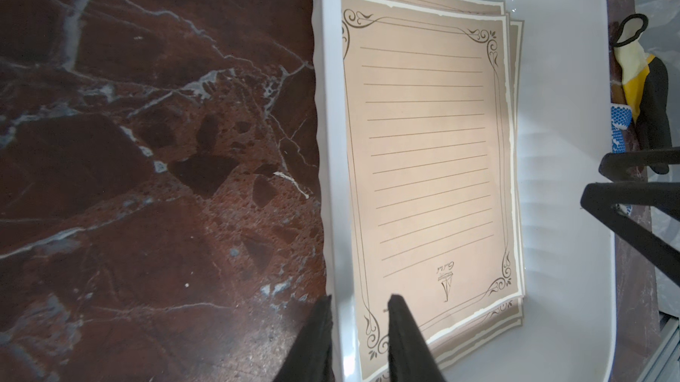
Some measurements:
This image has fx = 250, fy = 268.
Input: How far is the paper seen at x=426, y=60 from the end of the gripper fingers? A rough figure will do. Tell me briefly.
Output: Estimated at 18 cm.
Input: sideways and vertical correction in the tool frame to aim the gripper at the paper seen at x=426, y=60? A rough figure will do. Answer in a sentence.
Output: Move the gripper 5 cm to the right and 7 cm up.
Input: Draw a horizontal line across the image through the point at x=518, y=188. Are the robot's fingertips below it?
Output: Yes.
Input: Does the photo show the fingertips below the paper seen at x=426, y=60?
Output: Yes.
